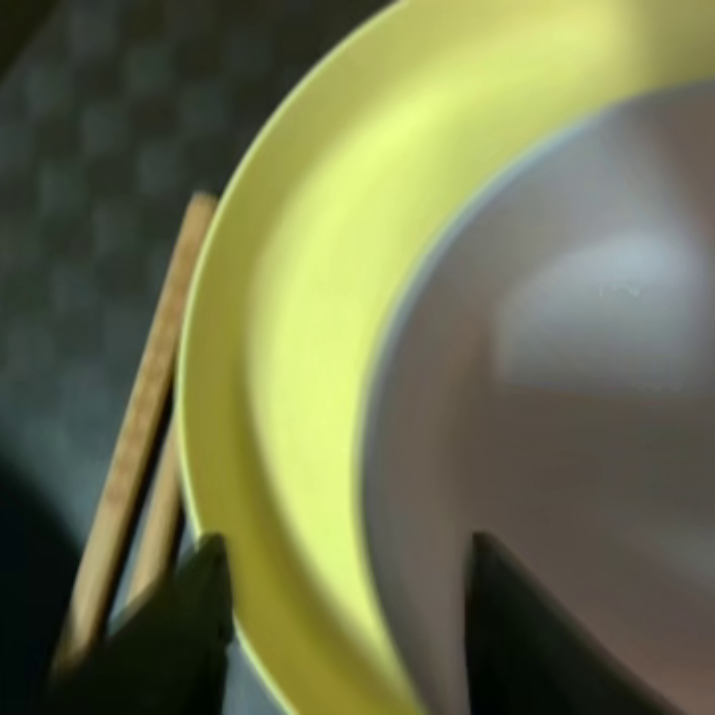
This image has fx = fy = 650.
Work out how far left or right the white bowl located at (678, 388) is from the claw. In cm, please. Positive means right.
7.2
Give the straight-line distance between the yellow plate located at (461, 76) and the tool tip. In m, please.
0.104
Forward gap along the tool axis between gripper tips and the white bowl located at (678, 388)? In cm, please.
5.0
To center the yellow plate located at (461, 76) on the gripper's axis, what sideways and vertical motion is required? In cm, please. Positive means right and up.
(2.5, 6.8)
